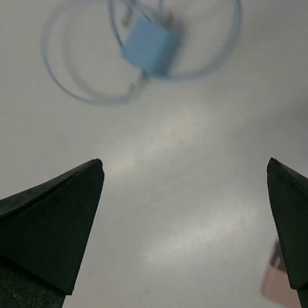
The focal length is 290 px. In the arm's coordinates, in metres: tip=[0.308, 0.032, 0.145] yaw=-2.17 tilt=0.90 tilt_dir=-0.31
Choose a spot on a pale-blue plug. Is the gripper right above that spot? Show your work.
Pale-blue plug: at (150, 46)
Where the gripper would land: (238, 147)
Error right in the image ≈ -0.081 m
Error up in the image ≈ 0.099 m
Image right, in the arm's axes = (cos(yaw), sin(yaw)) = (cos(-2.17), sin(-2.17)) = (-0.564, -0.826)
Image up, in the arm's axes = (-sin(yaw), cos(yaw)) = (0.826, -0.564)
Move = error right * image right + error up * image up = -0.081 * (-0.564, -0.826) + 0.099 * (0.826, -0.564) = (0.127, 0.011) m
Target = tip + move = (0.308, 0.032) + (0.127, 0.011) = (0.435, 0.043) m
Distance to move = sqrt(0.127^2 + 0.011^2) = 0.127 m
Lined up (within 0.02 m)? 0.127 >= 0.02, so no
